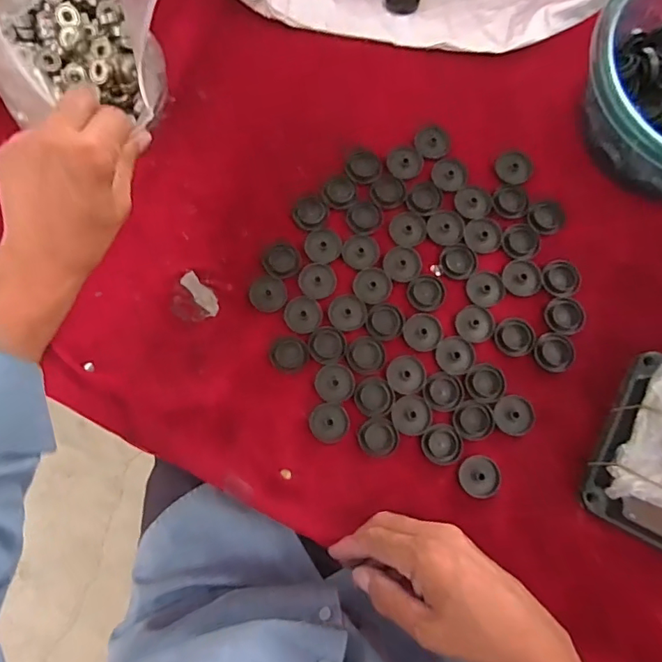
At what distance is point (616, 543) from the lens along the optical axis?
42.9 cm

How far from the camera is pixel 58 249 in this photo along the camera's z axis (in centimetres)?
32.3

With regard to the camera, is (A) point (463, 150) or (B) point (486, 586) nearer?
(B) point (486, 586)

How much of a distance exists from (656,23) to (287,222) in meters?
0.390

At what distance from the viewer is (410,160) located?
1.643 ft

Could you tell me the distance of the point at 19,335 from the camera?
30.9 centimetres

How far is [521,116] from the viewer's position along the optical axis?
1.698 feet

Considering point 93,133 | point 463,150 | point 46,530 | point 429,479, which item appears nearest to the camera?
point 93,133

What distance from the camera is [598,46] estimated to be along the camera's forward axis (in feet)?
1.459

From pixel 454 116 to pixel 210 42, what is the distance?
0.252 meters

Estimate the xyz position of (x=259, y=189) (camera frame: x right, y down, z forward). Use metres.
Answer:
(-0.070, -0.133, 0.494)

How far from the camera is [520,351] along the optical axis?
462 mm

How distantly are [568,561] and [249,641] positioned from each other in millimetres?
261

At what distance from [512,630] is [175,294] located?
14.35 inches

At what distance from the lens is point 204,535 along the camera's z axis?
539 millimetres

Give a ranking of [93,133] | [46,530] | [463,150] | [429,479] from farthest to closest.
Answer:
[46,530]
[463,150]
[429,479]
[93,133]

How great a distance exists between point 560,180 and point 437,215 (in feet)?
0.374

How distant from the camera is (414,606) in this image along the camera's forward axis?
0.337 metres

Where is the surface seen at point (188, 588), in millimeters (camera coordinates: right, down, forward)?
(-149, 268, 516)

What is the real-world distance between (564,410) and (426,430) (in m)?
0.119

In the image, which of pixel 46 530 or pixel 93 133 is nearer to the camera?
pixel 93 133

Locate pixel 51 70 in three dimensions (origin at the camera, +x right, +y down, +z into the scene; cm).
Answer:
(-25.5, -23.6, 46.1)

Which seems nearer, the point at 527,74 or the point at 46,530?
the point at 527,74
